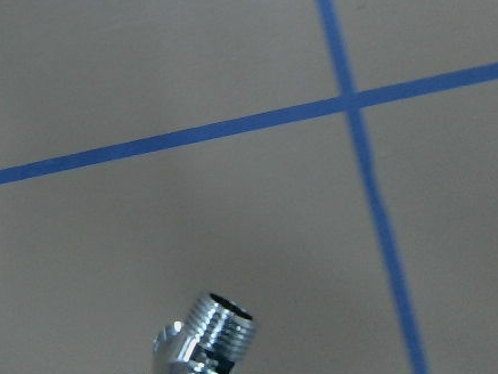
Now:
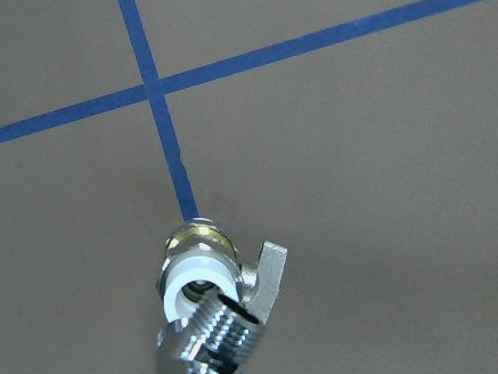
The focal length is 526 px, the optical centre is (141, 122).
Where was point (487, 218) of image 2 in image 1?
[71, 348]
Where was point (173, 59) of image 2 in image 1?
out of view
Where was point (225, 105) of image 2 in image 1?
out of view
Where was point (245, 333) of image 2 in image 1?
moved
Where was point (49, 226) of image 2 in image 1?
out of view
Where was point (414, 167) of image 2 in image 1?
[16, 300]
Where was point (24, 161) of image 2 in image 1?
out of view
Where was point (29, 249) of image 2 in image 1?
out of view
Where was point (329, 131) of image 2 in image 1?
out of view
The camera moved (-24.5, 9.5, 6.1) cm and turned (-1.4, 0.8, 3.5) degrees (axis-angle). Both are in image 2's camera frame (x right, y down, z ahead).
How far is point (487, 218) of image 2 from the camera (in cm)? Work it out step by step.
Match in image 1: (71, 348)
Lens distortion: small
Corrected for the turn = (71, 348) rotated by (1.4, -0.8, -3.5) degrees = (78, 337)
Disparity in x = 78 - 487 = -409 px
Pixels from centre = 78 - 141 = -63 px
Depth = (focal length · move right - pixels from centre · move ahead) / disparity = (526 · (-24.5) - (-63) · 6.1) / (-409) = (-12887 - (-384.3)) / (-409) = -12502.7 / (-409) = 30.6 cm
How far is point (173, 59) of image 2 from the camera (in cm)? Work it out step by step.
Match in image 1: out of view, so can't triangulate
Estimated depth ≈ 32.1 cm
